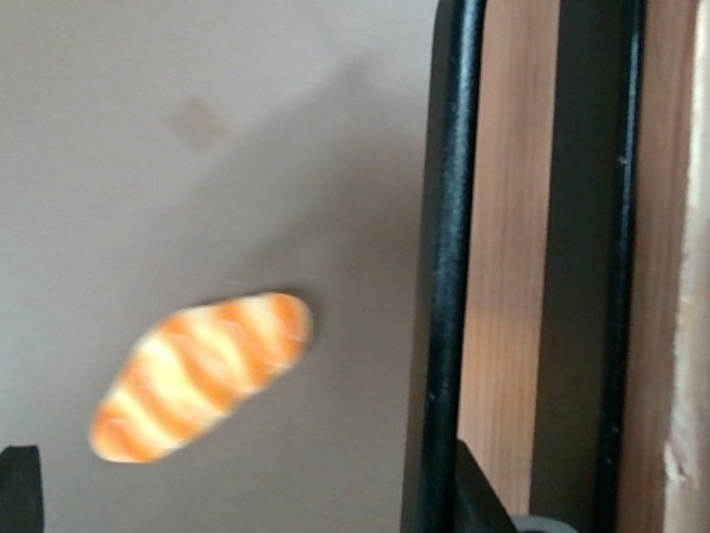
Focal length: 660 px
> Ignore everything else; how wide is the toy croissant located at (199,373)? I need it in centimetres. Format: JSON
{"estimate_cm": 6.7}
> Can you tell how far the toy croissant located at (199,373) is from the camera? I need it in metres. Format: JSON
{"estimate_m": 0.378}
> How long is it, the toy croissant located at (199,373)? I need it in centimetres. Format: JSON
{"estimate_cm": 14.8}
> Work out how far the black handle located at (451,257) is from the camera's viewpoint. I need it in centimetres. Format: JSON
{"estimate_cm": 12.6}
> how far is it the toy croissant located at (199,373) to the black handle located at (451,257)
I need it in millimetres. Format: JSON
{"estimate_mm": 277}
